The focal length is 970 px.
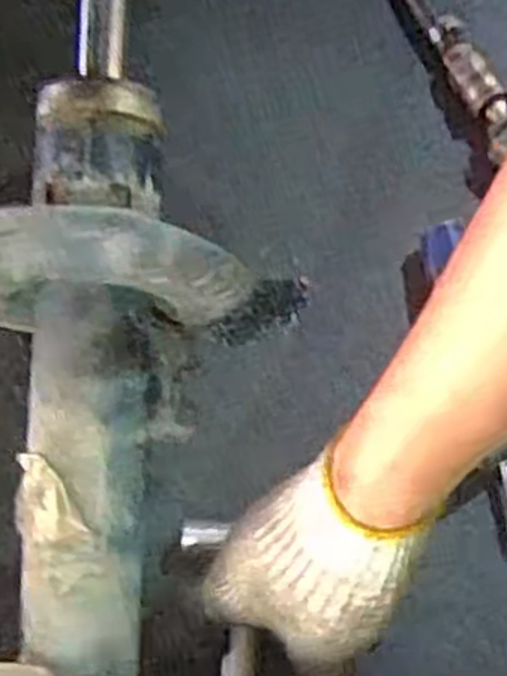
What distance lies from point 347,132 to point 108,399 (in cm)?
29.9

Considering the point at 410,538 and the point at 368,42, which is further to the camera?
the point at 368,42

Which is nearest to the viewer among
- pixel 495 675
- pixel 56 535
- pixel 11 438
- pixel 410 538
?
pixel 410 538

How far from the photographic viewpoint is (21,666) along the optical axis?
16.32 inches

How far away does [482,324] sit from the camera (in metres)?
0.353

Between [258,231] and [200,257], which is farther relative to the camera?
[258,231]

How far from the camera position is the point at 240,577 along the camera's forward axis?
0.426 m

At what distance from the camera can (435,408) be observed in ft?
1.206

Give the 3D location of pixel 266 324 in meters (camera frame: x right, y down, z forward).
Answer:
(0.008, -0.007, 0.595)

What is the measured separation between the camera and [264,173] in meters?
0.632

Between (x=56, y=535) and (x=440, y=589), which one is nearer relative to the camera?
(x=56, y=535)

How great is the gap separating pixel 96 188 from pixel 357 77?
290 mm

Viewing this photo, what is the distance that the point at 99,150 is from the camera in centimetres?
45.4

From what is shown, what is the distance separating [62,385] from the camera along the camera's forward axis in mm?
444

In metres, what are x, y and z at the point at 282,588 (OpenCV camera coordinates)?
(0.012, 0.105, 0.400)

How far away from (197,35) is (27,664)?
0.427 metres

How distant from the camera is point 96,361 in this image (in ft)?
1.462

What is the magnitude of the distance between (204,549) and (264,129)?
0.279m

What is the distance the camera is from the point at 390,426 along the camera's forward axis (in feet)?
1.238

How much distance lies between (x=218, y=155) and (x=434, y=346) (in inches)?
11.85

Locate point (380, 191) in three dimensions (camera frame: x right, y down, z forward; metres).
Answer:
(0.080, -0.091, 0.634)

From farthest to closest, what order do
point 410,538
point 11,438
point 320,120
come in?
1. point 320,120
2. point 11,438
3. point 410,538

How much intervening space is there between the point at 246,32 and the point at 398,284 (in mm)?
204
